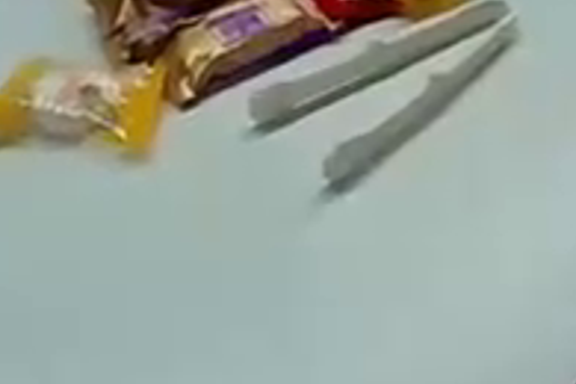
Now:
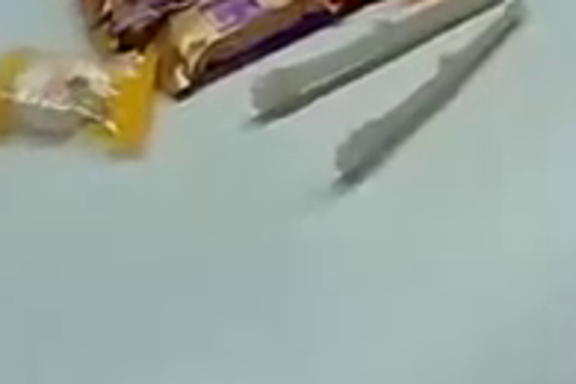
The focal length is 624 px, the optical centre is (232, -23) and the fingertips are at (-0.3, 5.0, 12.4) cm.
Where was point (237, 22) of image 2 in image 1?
[241, 37]
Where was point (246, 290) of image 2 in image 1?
[237, 287]
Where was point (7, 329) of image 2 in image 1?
[15, 318]
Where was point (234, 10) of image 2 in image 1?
[239, 26]
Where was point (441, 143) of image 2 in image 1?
[429, 157]
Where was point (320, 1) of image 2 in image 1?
[320, 19]
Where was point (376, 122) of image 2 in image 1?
[364, 136]
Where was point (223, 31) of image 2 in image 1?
[227, 45]
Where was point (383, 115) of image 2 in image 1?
[371, 129]
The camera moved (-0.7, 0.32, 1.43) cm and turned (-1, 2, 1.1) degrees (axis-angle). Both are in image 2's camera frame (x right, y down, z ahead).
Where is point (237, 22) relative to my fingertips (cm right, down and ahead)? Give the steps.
Same point in image 1: (241, 37)
Lens distortion: small
Without the rotation = (241, 37) rotated by (1, -2, -1.1) degrees = (220, 26)
Shift in x = 220 − 237 = -17 px
Pixels from centre = 220 − 232 = -12 px
Depth = (focal length × move right − pixels from centre × move ahead) ÷ shift = (624 × (-0.7) − (-12) × 1.43) ÷ (-17) = (-436.8 − (-17.16)) ÷ (-17) = -419.64 ÷ (-17) = 24.7 cm
Right of the camera = (x − centre x) × depth ÷ focal length = (237 − 232) × 24.7 ÷ 624 = 0.2 cm
Down from the camera = (y − centre y) × depth ÷ focal length = (22 − (-23)) × 24.7 ÷ 624 = 1.8 cm
From the fingertips = (right, down, depth) − fingertips = (0.2, 1.8, 24.7) − (-0.3, 5.0, 12.4) = (0.5, -3.2, 12.3) cm
Would closing now pinch that exact spot? no
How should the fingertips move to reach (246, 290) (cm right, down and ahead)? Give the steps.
Same point in image 1: (237, 287)
Lens distortion: large, but it mostly cancels out here
Without the rotation = (237, 287) rotated by (1, -2, -1.1) degrees = (221, 274)
Shift in x = 221 − 246 = -25 px
Pixels from centre = 221 − 232 = -11 px
Depth = (focal length × move right − pixels from centre × move ahead) ÷ shift = (624 × (-0.7) − (-11) × 1.43) ÷ (-25) = (-436.8 − (-15.73)) ÷ (-25) = -421.07 ÷ (-25) = 16.8 cm
Right of the camera ≈ 0.4 cm
Down from the camera ≈ 9.3 cm
From the fingertips = (right, down, depth) − fingertips = (0.4, 9.3, 16.8) − (-0.3, 5.0, 12.4) = (0.7, 4.3, 4.4) cm
Would closing now pinch that exact spot? no
